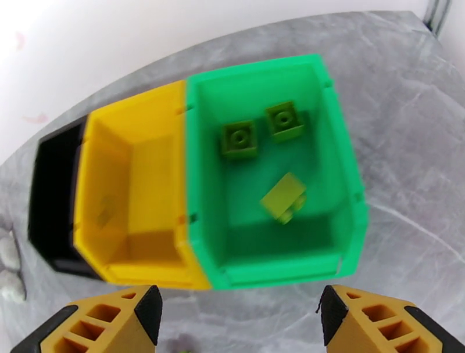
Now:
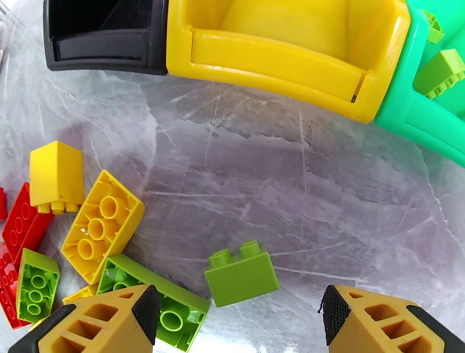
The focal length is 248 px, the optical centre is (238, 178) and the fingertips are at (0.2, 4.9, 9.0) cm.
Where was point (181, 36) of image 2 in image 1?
[101, 269]
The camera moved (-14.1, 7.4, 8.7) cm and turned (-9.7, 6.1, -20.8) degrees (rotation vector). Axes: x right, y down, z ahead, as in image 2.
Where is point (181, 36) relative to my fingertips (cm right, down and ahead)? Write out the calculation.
Match in image 1: (101, 269)
Lens distortion: too large to triangulate
Depth by eye ≈ 10.9 cm
Right of the camera ≈ -3.0 cm
Down from the camera ≈ -7.4 cm
From the fingertips = (right, down, depth) - fingertips = (-3.0, -7.4, 10.9) - (0.2, 4.9, 9.0) = (-3.2, -12.3, 1.9) cm
Between the fingers? no
